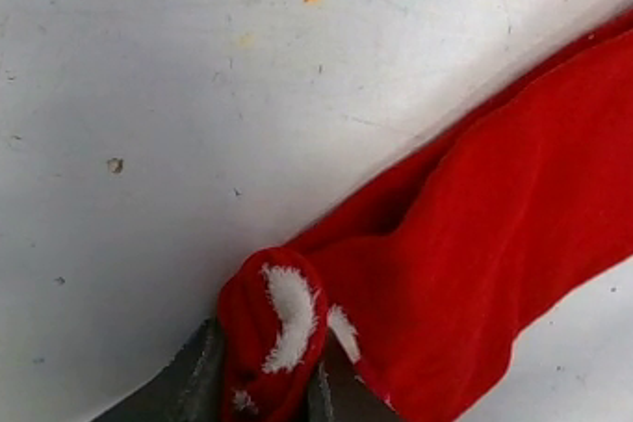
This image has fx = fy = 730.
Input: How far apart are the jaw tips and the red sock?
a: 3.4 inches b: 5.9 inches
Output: a: 3.4 inches
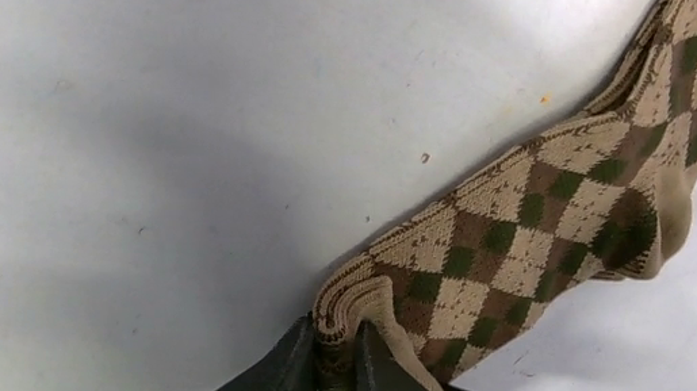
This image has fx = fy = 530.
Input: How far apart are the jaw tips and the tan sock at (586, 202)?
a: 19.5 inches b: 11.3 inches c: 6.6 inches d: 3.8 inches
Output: d: 3.8 inches
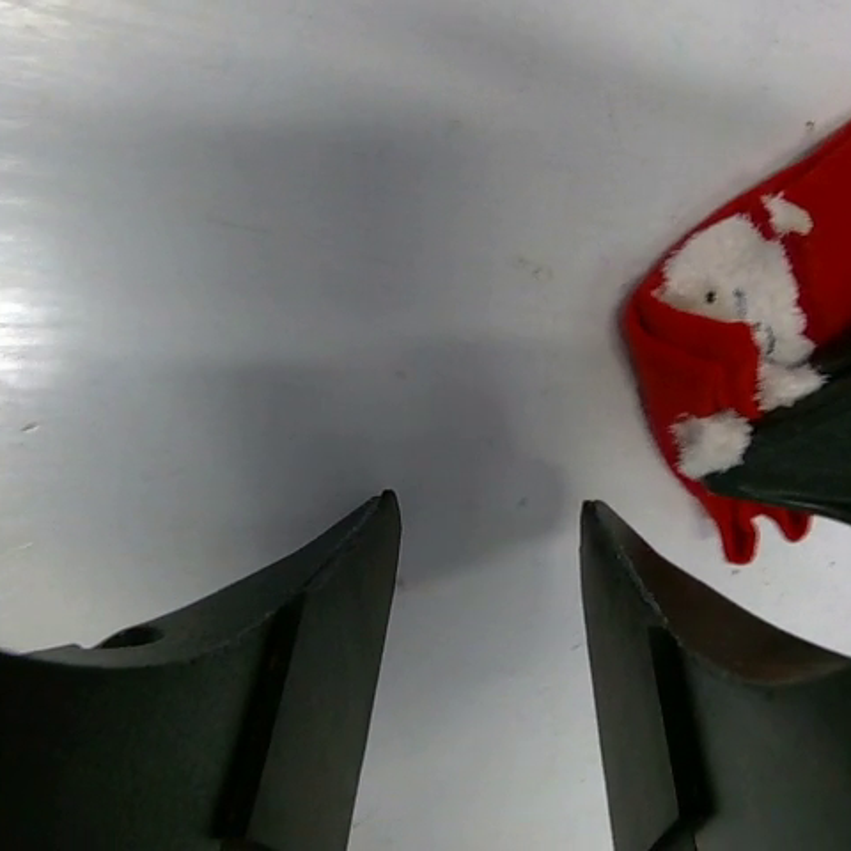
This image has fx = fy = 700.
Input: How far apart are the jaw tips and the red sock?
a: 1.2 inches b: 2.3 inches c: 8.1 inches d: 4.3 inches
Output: d: 4.3 inches
